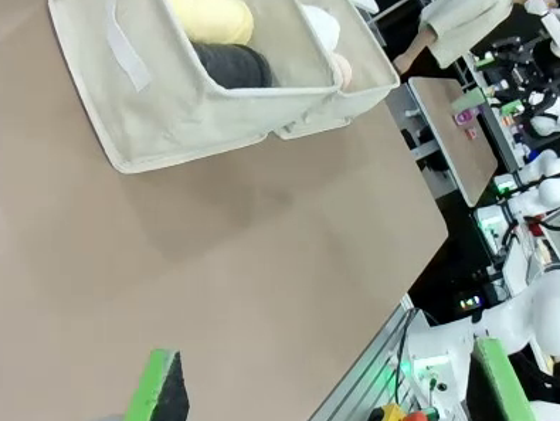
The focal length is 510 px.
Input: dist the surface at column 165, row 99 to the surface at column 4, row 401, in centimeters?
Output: ~27cm.
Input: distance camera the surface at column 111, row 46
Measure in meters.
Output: ~0.43m.
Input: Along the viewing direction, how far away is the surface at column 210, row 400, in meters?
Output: ~0.44m.
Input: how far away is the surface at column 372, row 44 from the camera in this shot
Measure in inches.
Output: ~35in.
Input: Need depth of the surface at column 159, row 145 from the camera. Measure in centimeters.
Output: ~46cm.
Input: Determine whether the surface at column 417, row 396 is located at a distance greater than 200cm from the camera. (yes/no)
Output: No.
